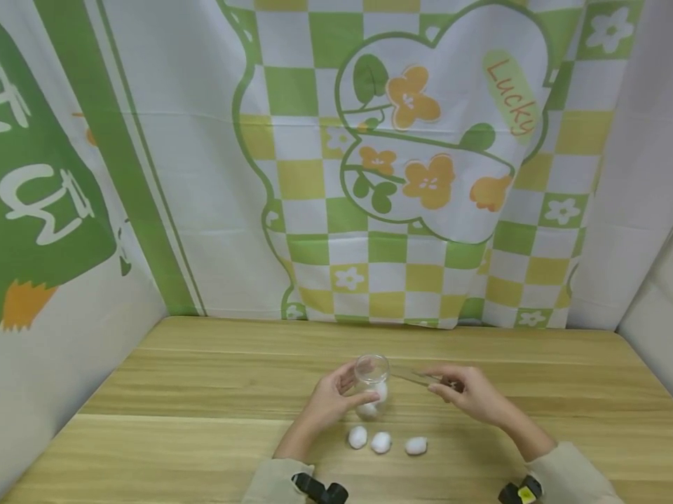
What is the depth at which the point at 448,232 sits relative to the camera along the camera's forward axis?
580 mm

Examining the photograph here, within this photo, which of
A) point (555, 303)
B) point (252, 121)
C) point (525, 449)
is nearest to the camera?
point (525, 449)

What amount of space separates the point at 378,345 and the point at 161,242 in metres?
0.468

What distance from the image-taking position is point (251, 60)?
48.8 centimetres

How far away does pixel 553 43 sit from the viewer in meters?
0.393

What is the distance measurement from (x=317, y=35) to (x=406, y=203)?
11.42 inches

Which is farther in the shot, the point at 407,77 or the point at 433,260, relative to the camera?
the point at 433,260

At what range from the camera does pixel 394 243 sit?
2.050 feet

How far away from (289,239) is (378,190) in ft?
0.606

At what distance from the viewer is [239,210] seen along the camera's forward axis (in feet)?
2.030

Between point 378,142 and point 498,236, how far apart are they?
30.5 cm

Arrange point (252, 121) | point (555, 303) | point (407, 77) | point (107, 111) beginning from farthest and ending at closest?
1. point (555, 303)
2. point (107, 111)
3. point (252, 121)
4. point (407, 77)

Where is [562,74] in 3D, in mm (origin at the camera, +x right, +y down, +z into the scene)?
(322, -285, 449)

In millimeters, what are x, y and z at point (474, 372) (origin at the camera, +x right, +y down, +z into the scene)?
(180, 176, 430)

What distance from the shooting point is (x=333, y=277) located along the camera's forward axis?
0.664 m

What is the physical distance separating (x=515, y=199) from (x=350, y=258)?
322 mm

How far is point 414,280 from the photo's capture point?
2.149ft

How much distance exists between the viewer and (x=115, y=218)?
67.4cm

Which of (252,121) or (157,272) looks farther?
(157,272)

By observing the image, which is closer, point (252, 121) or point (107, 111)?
point (252, 121)

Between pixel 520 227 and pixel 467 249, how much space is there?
0.111 m

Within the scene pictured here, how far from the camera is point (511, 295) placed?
0.670m

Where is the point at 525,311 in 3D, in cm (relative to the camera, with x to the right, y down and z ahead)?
(39.6, 13.9, 67.3)
